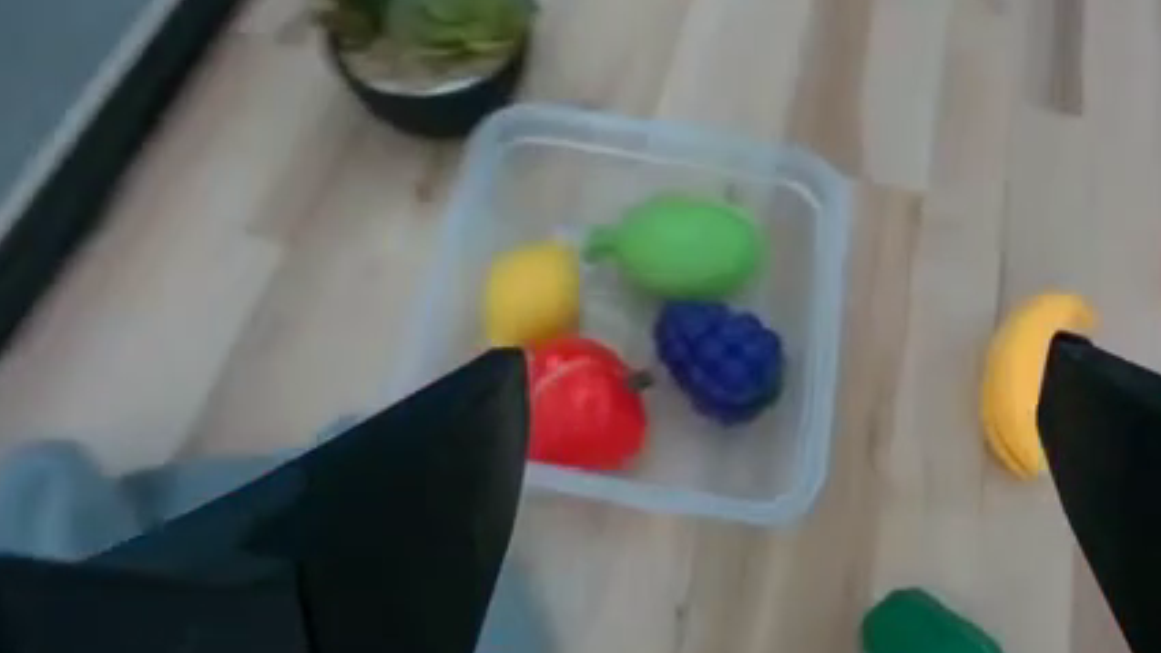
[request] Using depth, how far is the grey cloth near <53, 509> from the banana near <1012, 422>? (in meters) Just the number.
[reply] 0.378
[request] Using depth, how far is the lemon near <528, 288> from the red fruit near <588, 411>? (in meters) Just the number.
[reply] 0.065
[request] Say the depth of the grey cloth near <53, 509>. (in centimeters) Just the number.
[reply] 30.3
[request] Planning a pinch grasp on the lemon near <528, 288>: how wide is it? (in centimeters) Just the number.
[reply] 4.1
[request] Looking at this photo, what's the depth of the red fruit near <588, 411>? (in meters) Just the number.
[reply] 0.355
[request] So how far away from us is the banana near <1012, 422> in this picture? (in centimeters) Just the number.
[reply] 39.9
